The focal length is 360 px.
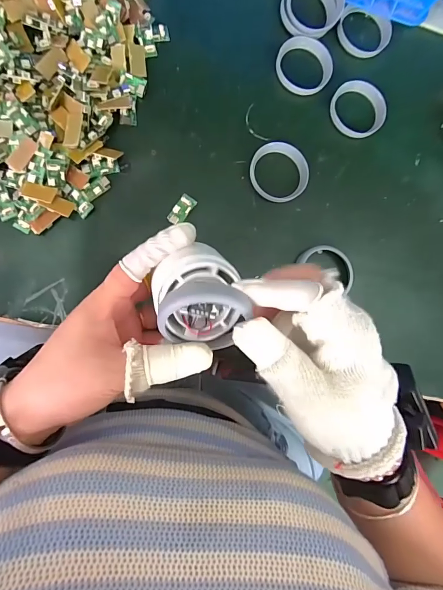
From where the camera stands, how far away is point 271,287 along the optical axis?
211 mm

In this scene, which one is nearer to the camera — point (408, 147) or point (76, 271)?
point (76, 271)

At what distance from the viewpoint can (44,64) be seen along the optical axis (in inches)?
12.99

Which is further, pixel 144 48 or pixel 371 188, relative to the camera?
pixel 371 188

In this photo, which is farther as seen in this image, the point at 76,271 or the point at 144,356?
the point at 76,271

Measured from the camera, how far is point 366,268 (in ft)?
1.229

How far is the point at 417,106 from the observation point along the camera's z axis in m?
0.411

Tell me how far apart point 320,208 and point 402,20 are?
0.792ft

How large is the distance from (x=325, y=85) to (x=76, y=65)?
0.254 meters

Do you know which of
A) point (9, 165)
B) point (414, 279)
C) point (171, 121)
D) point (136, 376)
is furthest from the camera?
point (414, 279)

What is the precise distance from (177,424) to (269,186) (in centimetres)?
24.8

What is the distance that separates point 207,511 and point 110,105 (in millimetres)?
339

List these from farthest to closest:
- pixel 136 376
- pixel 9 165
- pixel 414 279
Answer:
pixel 414 279 > pixel 9 165 > pixel 136 376

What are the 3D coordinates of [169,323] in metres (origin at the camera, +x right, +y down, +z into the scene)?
(-0.033, 0.018, 0.230)

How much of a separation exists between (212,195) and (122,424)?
9.18 inches

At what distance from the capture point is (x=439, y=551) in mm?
287

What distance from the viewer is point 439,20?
16.38 inches

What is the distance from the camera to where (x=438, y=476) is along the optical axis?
115.1cm

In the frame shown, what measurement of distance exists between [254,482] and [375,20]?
0.488 m

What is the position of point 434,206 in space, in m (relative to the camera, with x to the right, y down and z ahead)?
(0.235, -0.098, 0.400)

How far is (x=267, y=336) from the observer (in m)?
0.209

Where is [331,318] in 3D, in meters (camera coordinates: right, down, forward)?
(0.063, 0.013, 0.208)

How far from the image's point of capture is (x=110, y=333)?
232mm
